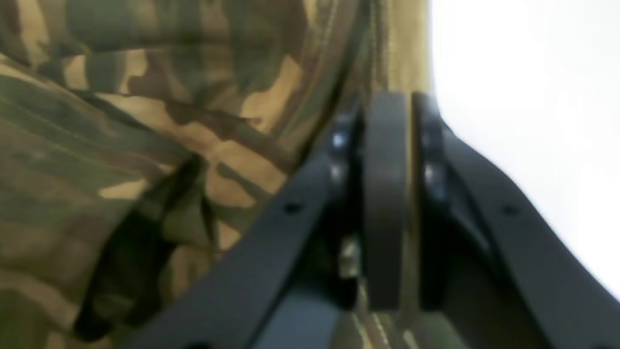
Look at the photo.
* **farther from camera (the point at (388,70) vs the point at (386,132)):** the point at (388,70)
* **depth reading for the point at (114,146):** 18.4 cm
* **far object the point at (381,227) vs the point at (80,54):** the point at (80,54)
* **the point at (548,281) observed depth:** 6.2 cm
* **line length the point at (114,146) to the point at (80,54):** 3.7 cm
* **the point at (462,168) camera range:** 8.8 cm
